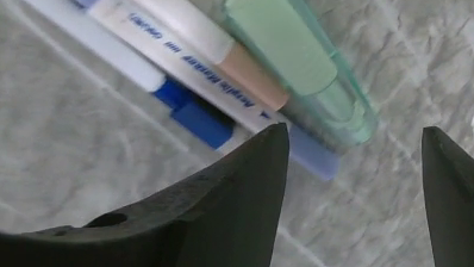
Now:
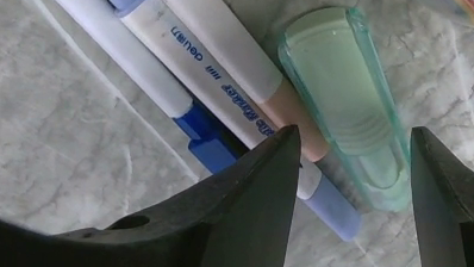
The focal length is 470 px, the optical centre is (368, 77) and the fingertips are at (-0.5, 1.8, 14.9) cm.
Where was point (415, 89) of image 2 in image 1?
[349, 30]
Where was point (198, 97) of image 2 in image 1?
[167, 70]
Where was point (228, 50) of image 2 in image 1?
[181, 24]
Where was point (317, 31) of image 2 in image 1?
out of view
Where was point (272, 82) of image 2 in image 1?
[224, 45]
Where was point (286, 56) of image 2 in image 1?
[230, 19]
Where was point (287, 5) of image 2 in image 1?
out of view
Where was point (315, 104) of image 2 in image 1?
[264, 55]
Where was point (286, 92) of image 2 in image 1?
[238, 51]
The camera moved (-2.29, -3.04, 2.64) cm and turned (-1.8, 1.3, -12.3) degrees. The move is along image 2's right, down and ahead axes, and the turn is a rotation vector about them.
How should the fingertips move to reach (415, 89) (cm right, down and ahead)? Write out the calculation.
Same point in image 1: (349, 30)
Lens distortion: small
With the camera's turn undone = (349, 30) rotated by (1.8, -1.3, 12.3) degrees = (350, 11)
Disparity in y = 11 − 89 = -78 px
Pixels from centre = 11 − 77 = -66 px
Depth = (focal length × move down − pixels from centre × move ahead) / disparity = (470 × (-3.04) − (-66) × 2.64) / (-78) = (-1428.8 − (-174.24)) / (-78) = -1254.56 / (-78) = 16.1 cm
Right of the camera = (x − centre x) × depth / focal length = (415 − 368) × 16.1 / 470 = 1.6 cm
Down from the camera = (y − centre y) × depth / focal length = (89 − 77) × 16.1 / 470 = 0.4 cm
Offset = (right, down, depth) − fingertips = (1.6, 0.4, 16.1) − (-0.5, 1.8, 14.9) = (2.1, -1.4, 1.2) cm
Is that point where the fingertips would close? no
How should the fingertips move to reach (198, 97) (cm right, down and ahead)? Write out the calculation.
Same point in image 1: (167, 70)
Lens distortion: small
With the camera's turn undone = (167, 70) rotated by (1.8, -1.3, 12.3) degrees = (162, 11)
Disparity in y = 11 − 97 = -86 px
Pixels from centre = 11 − 77 = -66 px
Depth = (focal length × move down − pixels from centre × move ahead) / disparity = (470 × (-3.04) − (-66) × 2.64) / (-86) = (-1428.8 − (-174.24)) / (-86) = -1254.56 / (-86) = 14.6 cm
Right of the camera = (x − centre x) × depth / focal length = (198 − 368) × 14.6 / 470 = -5.3 cm
Down from the camera = (y − centre y) × depth / focal length = (97 − 77) × 14.6 / 470 = 0.6 cm
Offset = (right, down, depth) − fingertips = (-5.3, 0.6, 14.6) − (-0.5, 1.8, 14.9) = (-4.8, -1.2, -0.3) cm
Is that point where the fingertips would close? maybe
